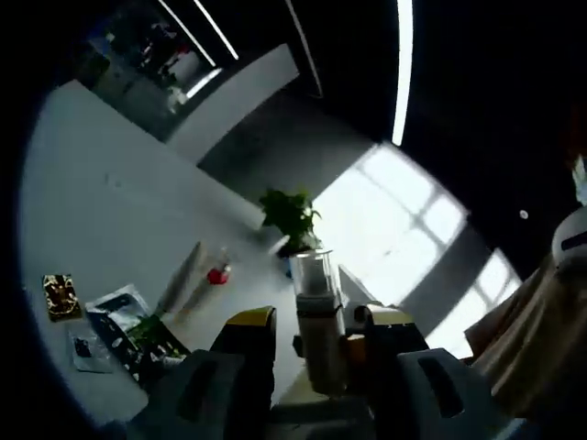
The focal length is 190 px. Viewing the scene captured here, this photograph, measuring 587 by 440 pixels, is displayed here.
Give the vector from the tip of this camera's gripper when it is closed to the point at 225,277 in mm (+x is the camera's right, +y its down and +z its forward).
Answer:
(-134, 30, 151)

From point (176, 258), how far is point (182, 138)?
2.51 metres

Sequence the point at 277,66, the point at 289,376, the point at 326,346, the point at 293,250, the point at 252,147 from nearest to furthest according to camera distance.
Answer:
the point at 326,346 < the point at 289,376 < the point at 293,250 < the point at 277,66 < the point at 252,147

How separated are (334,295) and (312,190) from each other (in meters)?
2.53

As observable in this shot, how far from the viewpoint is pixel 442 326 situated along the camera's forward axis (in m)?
1.75

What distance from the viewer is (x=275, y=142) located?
2.83 m

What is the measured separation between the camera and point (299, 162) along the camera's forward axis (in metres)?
2.70

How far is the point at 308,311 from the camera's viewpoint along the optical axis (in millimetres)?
113

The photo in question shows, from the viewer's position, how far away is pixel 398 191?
233.5cm

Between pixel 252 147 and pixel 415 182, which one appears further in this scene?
pixel 252 147

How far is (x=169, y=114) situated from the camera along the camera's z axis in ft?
6.15

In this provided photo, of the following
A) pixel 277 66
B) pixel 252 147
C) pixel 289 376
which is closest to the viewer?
pixel 289 376

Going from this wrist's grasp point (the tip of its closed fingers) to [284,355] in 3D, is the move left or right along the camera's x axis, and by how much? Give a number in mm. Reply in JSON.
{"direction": "left", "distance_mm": 68}

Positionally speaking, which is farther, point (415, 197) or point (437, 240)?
point (415, 197)

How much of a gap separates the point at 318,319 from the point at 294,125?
322.0 cm

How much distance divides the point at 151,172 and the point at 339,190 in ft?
7.36

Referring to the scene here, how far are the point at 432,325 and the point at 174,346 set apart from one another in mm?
2521

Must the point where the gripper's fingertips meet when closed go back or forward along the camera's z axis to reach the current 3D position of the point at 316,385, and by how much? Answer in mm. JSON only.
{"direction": "back", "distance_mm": 19}

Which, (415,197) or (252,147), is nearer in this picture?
(415,197)

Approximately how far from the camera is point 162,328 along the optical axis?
0.21m

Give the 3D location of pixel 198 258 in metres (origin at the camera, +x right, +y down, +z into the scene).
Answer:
(-0.139, 0.040, 0.206)

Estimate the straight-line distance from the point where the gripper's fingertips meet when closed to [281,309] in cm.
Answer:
55.5

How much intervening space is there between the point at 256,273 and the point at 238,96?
99.84 inches

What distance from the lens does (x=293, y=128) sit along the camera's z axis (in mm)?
2834

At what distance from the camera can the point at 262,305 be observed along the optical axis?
0.54 metres

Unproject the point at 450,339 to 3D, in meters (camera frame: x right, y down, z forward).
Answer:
(1.743, 1.441, 1.670)

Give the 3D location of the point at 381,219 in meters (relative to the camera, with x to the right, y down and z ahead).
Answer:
(0.844, -0.073, 2.302)
